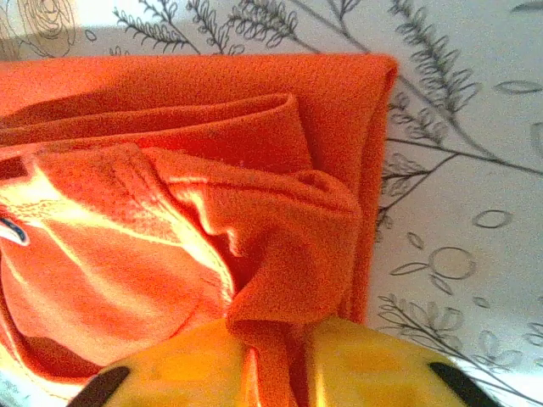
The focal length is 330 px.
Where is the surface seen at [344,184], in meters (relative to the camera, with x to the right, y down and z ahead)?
(0.015, -0.004, 0.071)

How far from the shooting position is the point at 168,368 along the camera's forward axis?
0.216 feet

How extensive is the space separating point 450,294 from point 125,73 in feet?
0.326

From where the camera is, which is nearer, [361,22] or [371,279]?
[361,22]

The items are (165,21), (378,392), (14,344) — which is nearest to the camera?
(378,392)

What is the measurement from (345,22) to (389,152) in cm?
2.8

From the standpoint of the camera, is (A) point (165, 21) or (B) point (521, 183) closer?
(B) point (521, 183)

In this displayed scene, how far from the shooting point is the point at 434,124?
67mm

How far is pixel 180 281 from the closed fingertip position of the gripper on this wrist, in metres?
0.032

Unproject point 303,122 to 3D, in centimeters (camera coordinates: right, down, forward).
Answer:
(0.6, -1.8, 7.2)

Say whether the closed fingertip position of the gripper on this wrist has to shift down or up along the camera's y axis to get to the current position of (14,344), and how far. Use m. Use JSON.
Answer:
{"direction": "down", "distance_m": 0.024}

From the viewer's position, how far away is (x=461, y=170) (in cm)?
6.8

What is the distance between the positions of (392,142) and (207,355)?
0.197 ft

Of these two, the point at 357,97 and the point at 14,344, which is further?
the point at 14,344

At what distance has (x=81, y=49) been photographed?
103 millimetres

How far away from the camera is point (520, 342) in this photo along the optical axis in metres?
0.076

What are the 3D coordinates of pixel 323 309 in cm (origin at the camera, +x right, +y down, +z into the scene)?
(1.1, 2.4, 7.4)

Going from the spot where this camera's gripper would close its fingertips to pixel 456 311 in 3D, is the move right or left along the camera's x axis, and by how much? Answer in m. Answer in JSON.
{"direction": "right", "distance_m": 0.044}

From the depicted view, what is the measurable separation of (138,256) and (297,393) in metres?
0.059

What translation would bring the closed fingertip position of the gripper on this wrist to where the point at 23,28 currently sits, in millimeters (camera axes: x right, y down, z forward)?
(-86, -95, 18)

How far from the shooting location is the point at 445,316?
82 mm

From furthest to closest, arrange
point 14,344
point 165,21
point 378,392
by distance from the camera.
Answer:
1. point 14,344
2. point 165,21
3. point 378,392

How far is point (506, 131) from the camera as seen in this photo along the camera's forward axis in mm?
62

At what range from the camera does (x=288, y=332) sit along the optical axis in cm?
7.7

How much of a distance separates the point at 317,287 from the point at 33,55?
0.124 meters

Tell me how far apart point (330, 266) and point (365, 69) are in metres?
0.041

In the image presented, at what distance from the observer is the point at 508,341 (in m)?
0.078
